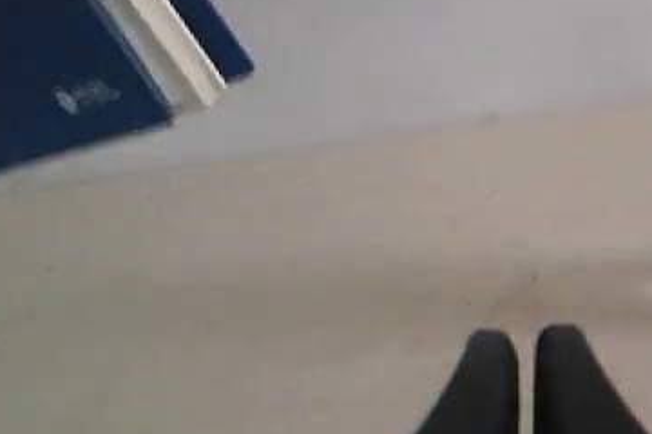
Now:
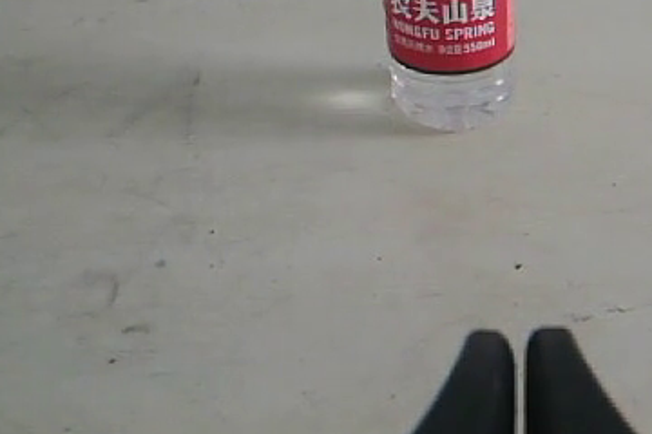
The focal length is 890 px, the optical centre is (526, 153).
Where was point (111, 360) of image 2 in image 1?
out of view
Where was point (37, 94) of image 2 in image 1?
[408, 301]
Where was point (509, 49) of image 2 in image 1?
out of view
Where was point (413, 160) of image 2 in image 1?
out of view
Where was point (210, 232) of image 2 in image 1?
out of view
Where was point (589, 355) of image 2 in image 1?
out of view
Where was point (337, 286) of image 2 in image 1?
out of view
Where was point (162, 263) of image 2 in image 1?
out of view
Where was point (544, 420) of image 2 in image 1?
on the gripper
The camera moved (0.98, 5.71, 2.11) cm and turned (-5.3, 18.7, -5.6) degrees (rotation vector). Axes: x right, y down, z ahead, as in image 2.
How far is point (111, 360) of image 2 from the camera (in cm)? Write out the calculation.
Same point in image 1: out of view, so can't triangulate
Depth ≈ 33.6 cm
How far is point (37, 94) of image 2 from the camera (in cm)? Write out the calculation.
Same point in image 1: (408, 301)
Lens distortion: small
Without the rotation = (408, 301) rotated by (5.3, -18.7, 5.6) degrees = (79, 200)
Parallax in y = 200 - 94 = 106 px
Pixels from centre = 200 - 153 = 47 px
Depth = (focal length * move down - pixels from centre * move ahead) / parallax = (890 * 5.71 - 47 * 2.11) / 106 = (5081.9 - 99.17) / 106 = 4982.73 / 106 = 47.0 cm
